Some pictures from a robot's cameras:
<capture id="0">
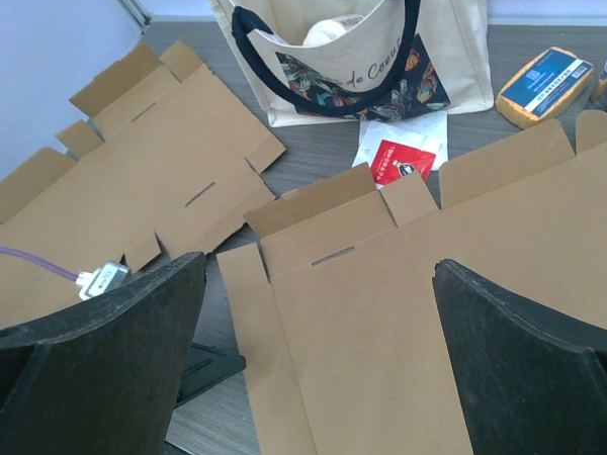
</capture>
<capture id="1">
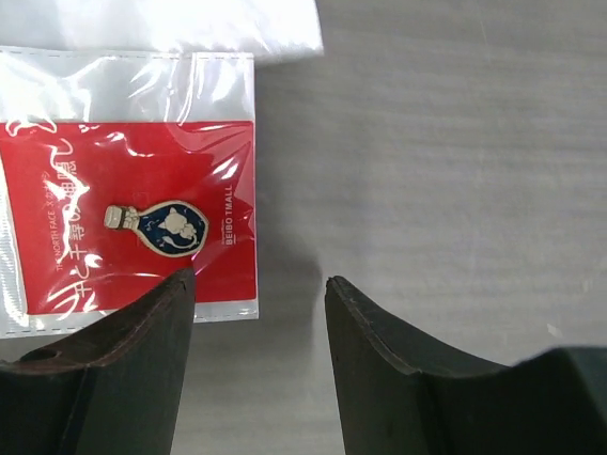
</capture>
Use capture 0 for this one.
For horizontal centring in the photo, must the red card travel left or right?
Left.
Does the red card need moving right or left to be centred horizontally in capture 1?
Right.
